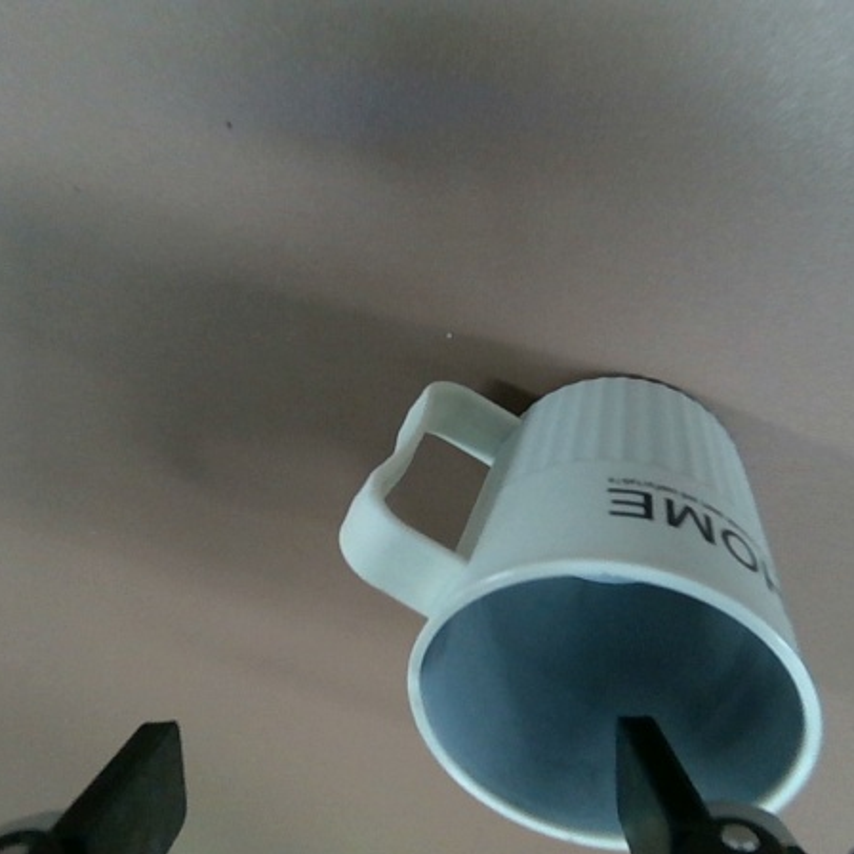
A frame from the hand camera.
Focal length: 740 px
Does the cup lie on the left-hand or right-hand side of the gripper?
Answer:
Easy: right.
Give the fingertip-relative position of the handle, gripper frame. [inches]
Answer:
0.1 inches right, 1.5 inches up and 0.1 inches back, gripper frame.
how far away is the cup from the camera in this shot
[inches]
Answer:
Looks like 5.5 inches.
